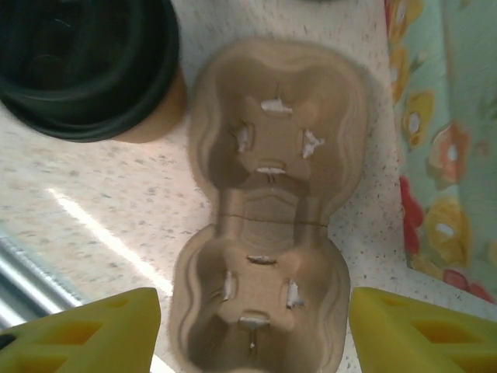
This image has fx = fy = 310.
Does moving the carrier at <264, 225> leftward, as the camera sees it, eat into the gap between it and the coffee at <85, 63>?
yes

Should someone behind the camera, looking the same way, grab the coffee at <85, 63> with their left or right hand to avoid reaching across their body?
left

